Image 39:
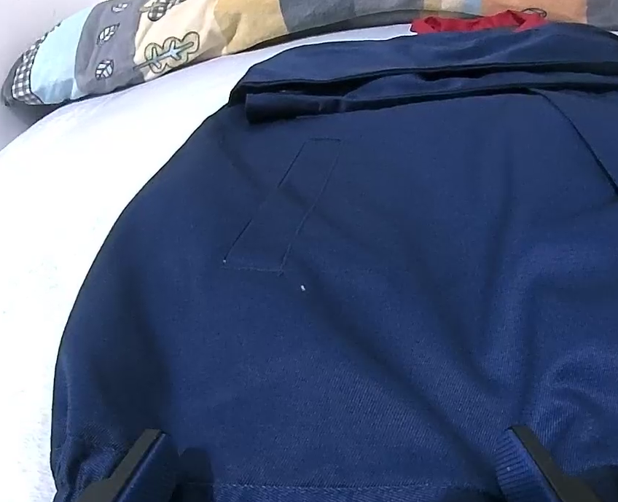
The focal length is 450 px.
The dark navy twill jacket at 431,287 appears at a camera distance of 14.3 centimeters.
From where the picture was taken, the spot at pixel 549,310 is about 12.4 centimeters away.
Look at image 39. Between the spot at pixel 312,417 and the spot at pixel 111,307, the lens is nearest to the spot at pixel 312,417.
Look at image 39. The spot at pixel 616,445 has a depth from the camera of 8.7 centimeters.
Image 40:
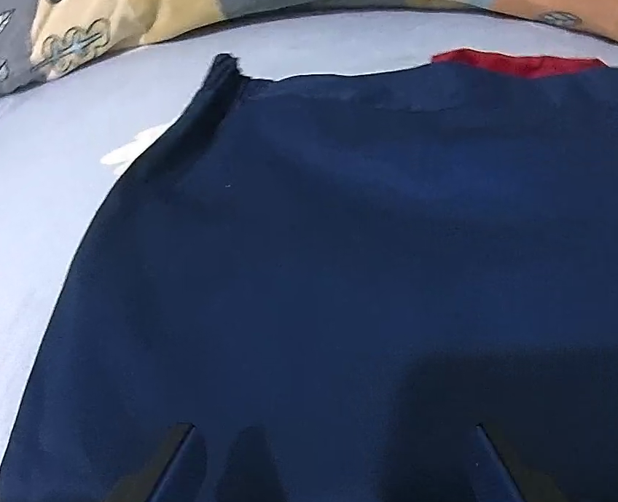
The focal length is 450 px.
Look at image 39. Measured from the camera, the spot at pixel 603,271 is 13.0 centimeters away.
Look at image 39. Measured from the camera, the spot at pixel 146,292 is 15.4 centimeters away.
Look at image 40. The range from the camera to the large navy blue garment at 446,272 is 17.7 centimeters.
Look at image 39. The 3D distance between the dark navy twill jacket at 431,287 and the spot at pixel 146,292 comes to 9.9 centimeters.
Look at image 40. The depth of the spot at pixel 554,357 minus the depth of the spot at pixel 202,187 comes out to -9.4 centimeters.
